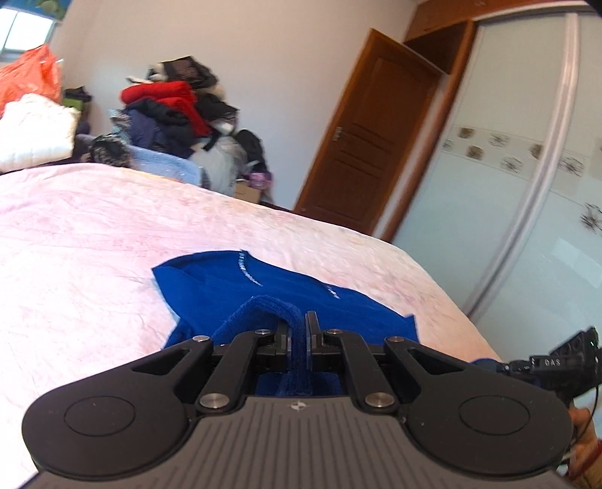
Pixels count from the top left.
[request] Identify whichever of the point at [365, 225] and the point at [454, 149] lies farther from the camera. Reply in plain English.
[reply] Comparing the point at [365, 225] with the point at [454, 149], the object at greater depth is the point at [365, 225].
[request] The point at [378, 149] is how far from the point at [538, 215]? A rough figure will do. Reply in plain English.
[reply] Measured in 3D, the distance from the point at [538, 215] to the point at [378, 149] is 200 cm.
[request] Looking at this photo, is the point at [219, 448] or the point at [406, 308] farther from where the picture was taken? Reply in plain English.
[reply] Out of the point at [219, 448] and the point at [406, 308], the one further from the camera is the point at [406, 308].
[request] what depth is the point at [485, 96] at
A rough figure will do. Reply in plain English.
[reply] The camera is separated from the point at [485, 96] by 111 cm.
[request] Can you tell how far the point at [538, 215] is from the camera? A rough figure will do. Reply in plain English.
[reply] From the lens, the point at [538, 215] is about 78 cm away.
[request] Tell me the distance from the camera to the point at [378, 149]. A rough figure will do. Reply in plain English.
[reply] In this image, the depth of the point at [378, 149] is roughly 258 cm.
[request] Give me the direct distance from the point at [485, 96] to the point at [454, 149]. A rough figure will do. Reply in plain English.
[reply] The distance of the point at [485, 96] from the point at [454, 149] is about 38 cm.
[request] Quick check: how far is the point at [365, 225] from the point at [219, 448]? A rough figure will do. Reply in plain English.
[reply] A string stretched from the point at [365, 225] to the point at [219, 448] would measure 297 cm.
